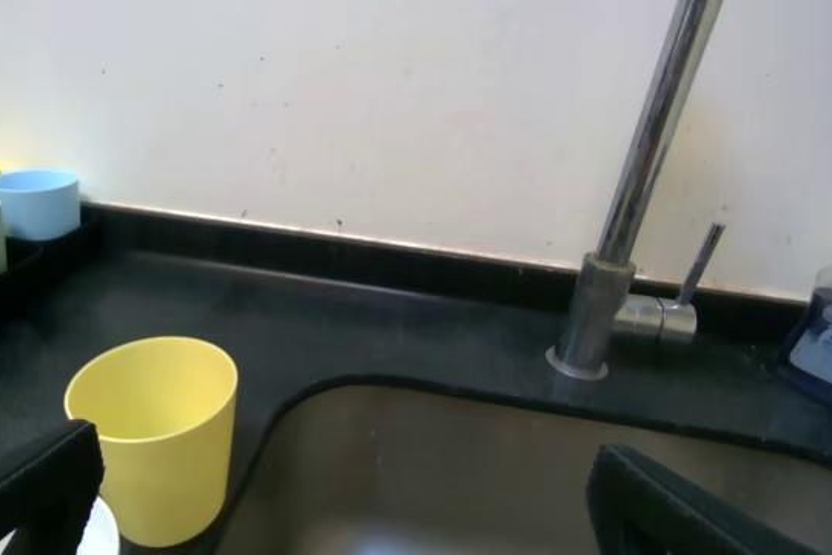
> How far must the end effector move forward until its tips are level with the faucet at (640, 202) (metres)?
0.279
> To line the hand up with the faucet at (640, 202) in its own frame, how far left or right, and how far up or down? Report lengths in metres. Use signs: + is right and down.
(0.207, 0.044)
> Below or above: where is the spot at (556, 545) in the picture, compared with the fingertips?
below
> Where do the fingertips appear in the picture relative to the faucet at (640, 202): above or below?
below
